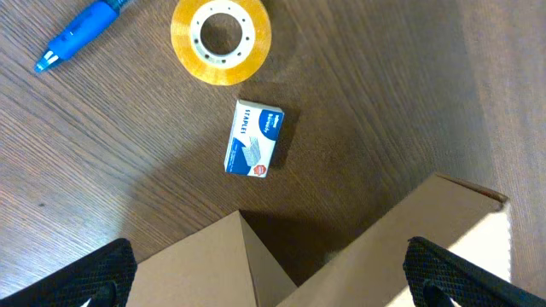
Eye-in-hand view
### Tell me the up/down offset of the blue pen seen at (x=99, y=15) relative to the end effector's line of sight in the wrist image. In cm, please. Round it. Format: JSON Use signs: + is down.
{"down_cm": -7}

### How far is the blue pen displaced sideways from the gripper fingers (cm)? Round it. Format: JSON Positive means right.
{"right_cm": -9}

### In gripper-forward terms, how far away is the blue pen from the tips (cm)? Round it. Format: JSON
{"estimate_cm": 9}

